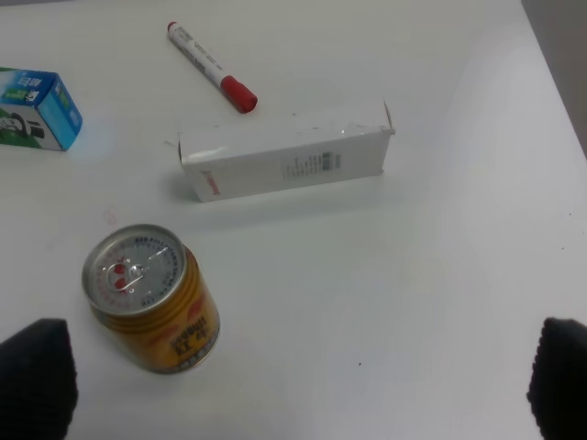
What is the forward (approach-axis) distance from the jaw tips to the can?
Approx. 17.2 cm
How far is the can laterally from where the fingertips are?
7.7 cm left
